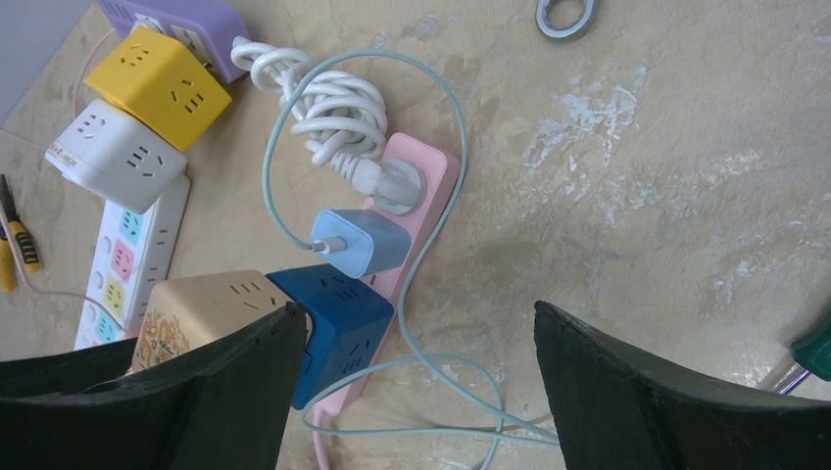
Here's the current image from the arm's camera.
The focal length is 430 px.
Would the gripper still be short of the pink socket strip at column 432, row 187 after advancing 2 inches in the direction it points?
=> yes
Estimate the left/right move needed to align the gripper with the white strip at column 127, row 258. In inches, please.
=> left by 11.2
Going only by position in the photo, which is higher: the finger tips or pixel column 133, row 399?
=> the finger tips
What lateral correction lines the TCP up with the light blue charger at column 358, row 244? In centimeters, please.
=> left by 3.3
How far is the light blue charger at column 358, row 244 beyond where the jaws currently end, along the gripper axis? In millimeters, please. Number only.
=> 73
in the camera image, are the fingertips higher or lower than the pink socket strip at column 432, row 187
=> lower
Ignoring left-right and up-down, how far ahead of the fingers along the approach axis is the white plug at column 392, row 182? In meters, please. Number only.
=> 0.105
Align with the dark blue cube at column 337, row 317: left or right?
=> left
